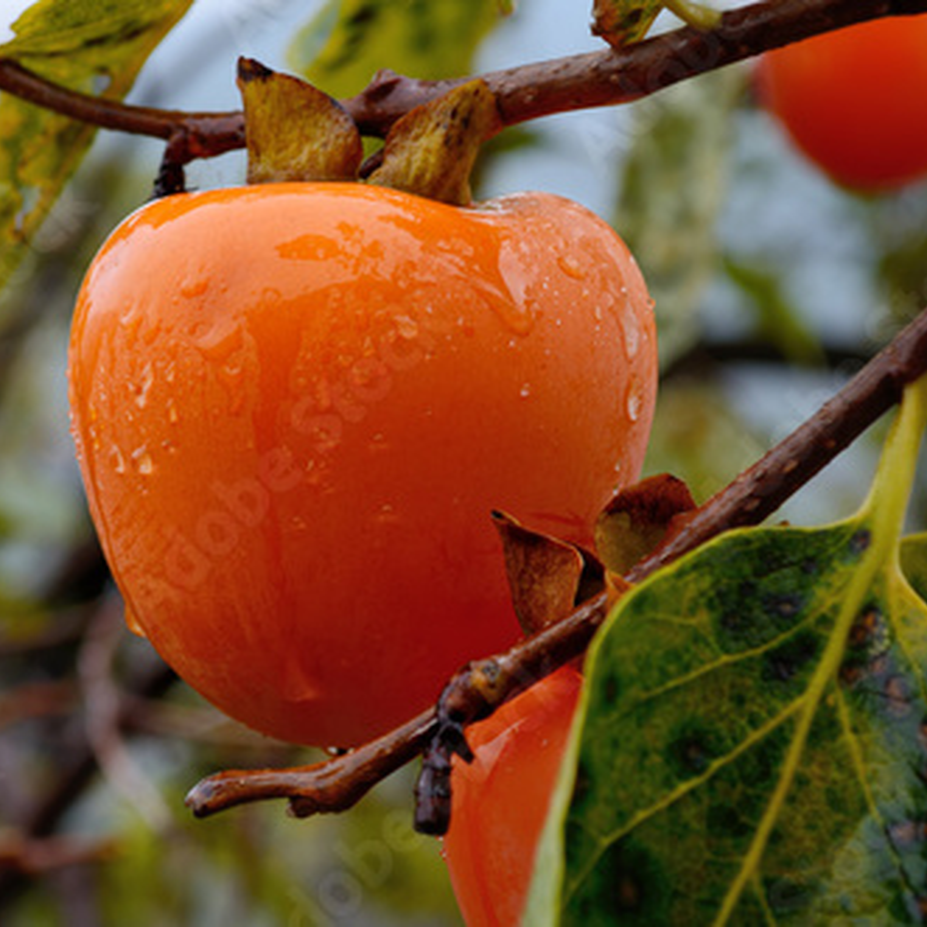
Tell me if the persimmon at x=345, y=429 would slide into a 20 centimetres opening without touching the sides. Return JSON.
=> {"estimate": true}
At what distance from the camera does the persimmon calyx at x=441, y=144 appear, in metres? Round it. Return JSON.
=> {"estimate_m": 0.28}
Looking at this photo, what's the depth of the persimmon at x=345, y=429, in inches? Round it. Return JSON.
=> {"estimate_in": 11}
